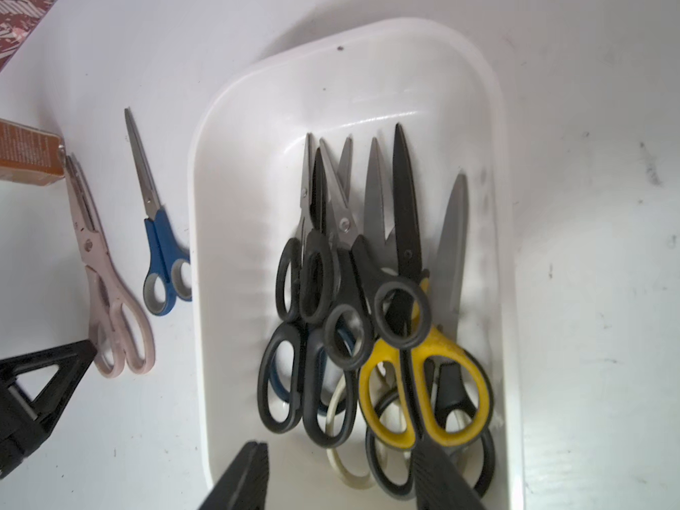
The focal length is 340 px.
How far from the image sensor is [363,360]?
184 millimetres

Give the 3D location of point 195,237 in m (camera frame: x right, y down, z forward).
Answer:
(-0.083, -0.010, 0.195)

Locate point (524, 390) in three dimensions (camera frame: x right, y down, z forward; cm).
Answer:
(10.2, 7.0, 18.8)

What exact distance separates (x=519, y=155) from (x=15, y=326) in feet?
1.70

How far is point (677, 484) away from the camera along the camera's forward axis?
6.49 inches

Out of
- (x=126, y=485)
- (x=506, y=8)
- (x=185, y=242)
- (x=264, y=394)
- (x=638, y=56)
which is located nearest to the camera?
(x=638, y=56)

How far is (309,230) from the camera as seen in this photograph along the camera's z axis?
0.22 metres

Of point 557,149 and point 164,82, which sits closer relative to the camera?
point 557,149

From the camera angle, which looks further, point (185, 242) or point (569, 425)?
point (185, 242)

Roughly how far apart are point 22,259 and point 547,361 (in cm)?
50.4

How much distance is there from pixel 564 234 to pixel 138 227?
323 mm

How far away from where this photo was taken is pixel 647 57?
170mm

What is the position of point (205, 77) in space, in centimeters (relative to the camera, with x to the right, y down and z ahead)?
(-10.7, -13.2, 27.4)

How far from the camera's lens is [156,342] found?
296 mm

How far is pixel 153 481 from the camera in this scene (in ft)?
0.98

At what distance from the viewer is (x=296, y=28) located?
242mm

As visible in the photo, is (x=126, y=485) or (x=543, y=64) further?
(x=126, y=485)

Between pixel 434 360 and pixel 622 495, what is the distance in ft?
0.36

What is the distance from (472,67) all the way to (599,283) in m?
0.12

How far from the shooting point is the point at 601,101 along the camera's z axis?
6.95 inches

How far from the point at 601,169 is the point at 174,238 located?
296mm

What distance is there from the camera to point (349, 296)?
7.67 inches

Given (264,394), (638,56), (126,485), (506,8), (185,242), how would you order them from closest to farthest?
(638,56), (506,8), (264,394), (185,242), (126,485)
